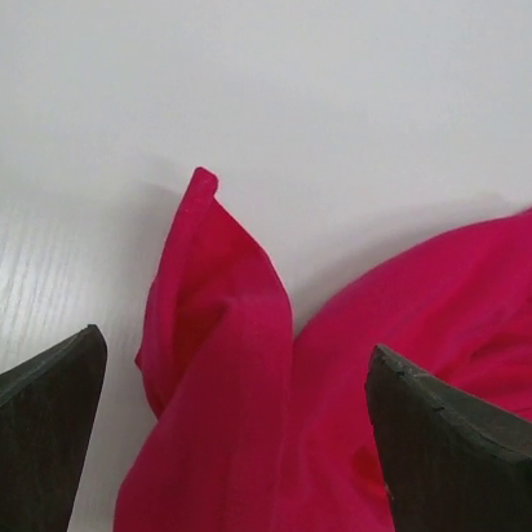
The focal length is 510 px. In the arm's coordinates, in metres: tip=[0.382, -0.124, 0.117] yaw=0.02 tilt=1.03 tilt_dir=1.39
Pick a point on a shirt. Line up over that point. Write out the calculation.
Shirt: pixel (220, 406)
Spot straight below the gripper: (192, 358)
Error right in the image: about 0.008 m
Error up in the image: about -0.017 m
Image right, in the arm's axes = (cos(yaw), sin(yaw)) = (cos(0.02), sin(0.02)) = (1.000, 0.020)
Image up, in the arm's axes = (-sin(yaw), cos(yaw)) = (-0.020, 1.000)
Move = error right * image right + error up * image up = 0.008 * (1.000, 0.020) + (-0.017) * (-0.020, 1.000) = (0.008, -0.017) m
Target = tip + move = (0.382, -0.124) + (0.008, -0.017) = (0.390, -0.141) m
Distance to move = sqrt(0.008^2 + (-0.017)^2) = 0.019 m
Lined up to begin with (within 0.02 m)? 0.019 < 0.02, so yes
